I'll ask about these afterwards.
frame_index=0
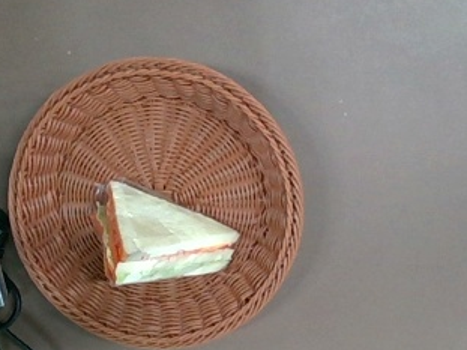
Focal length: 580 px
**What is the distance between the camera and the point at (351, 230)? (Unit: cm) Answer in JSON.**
{"answer_cm": 63.3}

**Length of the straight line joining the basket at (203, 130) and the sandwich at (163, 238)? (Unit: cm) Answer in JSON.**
{"answer_cm": 12.9}

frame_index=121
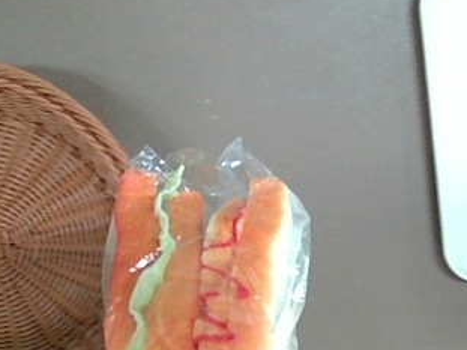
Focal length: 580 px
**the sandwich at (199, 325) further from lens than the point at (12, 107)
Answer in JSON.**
{"answer": false}

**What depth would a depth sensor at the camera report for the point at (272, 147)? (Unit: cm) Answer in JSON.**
{"answer_cm": 49.0}

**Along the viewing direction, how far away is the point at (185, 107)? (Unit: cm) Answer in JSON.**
{"answer_cm": 48.7}

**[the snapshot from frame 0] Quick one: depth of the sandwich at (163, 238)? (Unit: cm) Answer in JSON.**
{"answer_cm": 53.3}

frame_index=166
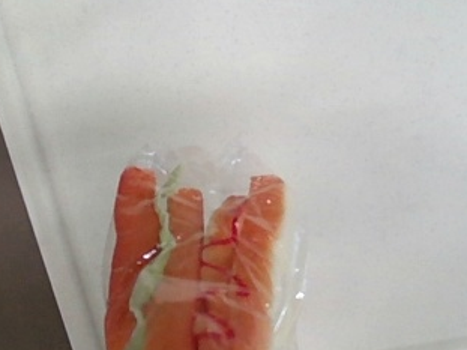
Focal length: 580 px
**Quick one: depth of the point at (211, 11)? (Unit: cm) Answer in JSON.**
{"answer_cm": 26.6}

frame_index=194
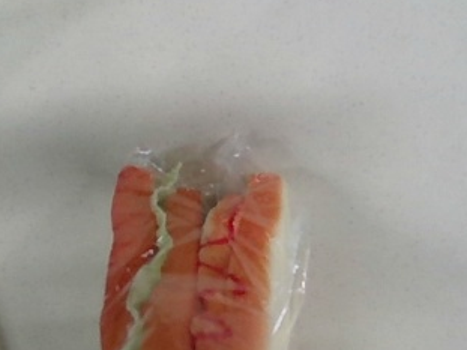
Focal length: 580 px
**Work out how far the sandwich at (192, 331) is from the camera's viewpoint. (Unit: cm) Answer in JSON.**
{"answer_cm": 12.5}

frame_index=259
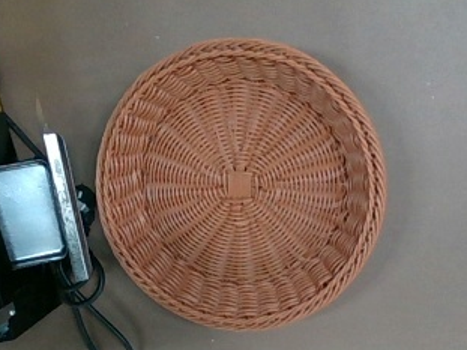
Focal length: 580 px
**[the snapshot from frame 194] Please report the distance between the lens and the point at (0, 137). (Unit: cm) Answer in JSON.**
{"answer_cm": 20.1}

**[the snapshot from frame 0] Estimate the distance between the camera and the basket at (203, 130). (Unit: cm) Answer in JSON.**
{"answer_cm": 60.2}

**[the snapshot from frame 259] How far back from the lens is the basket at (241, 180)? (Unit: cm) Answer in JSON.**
{"answer_cm": 61.6}

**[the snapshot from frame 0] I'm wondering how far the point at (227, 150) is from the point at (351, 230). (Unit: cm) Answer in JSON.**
{"answer_cm": 16.2}

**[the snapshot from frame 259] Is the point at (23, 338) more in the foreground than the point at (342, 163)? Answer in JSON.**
{"answer": false}

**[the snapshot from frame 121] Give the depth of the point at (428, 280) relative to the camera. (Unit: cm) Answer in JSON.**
{"answer_cm": 50.6}

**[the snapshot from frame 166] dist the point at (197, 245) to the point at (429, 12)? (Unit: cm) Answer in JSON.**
{"answer_cm": 17.8}

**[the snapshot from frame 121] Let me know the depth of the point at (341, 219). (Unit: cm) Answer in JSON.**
{"answer_cm": 49.9}

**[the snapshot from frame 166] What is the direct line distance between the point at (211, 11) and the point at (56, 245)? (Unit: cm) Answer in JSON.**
{"answer_cm": 13.6}

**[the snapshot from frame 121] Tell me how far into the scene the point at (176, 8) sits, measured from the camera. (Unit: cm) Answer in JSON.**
{"answer_cm": 47.8}

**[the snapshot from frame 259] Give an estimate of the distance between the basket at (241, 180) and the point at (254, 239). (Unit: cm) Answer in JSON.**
{"answer_cm": 6.5}

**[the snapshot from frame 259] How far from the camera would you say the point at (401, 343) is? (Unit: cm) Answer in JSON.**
{"answer_cm": 62.9}

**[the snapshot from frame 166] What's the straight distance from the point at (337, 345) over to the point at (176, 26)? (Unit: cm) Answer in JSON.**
{"answer_cm": 18.3}

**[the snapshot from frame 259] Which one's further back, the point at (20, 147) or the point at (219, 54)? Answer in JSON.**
{"answer": "point at (20, 147)"}

